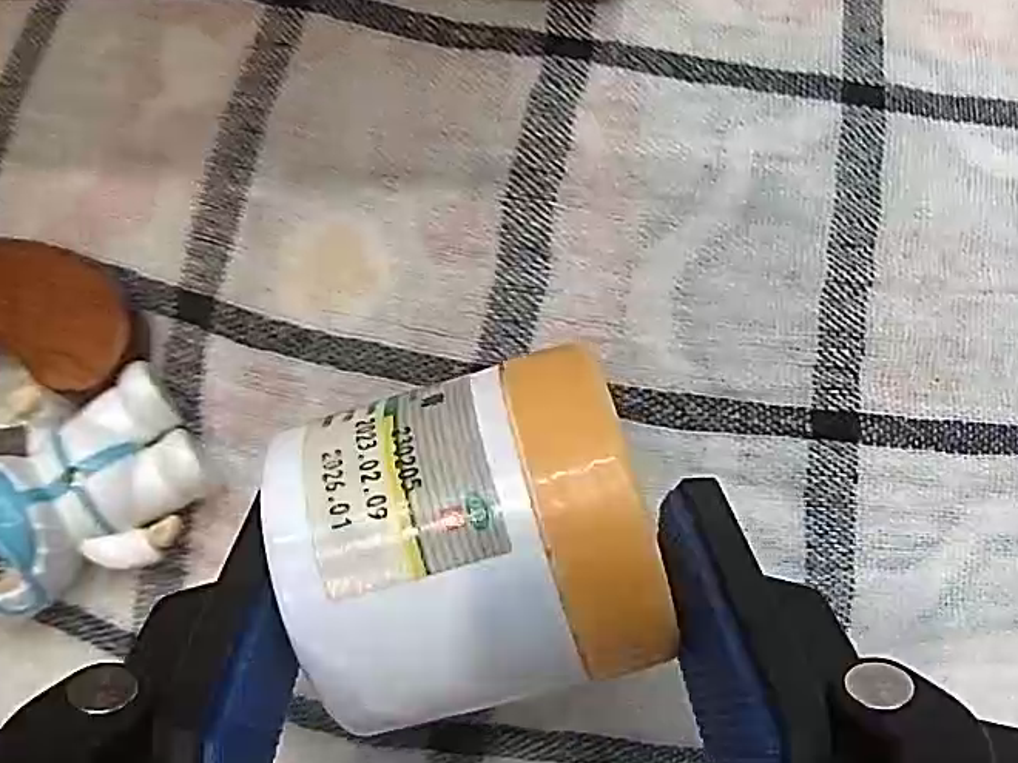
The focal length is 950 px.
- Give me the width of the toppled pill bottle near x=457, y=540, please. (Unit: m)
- Probably around 0.039 m.
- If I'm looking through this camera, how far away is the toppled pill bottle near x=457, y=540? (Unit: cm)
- Around 9.2 cm.
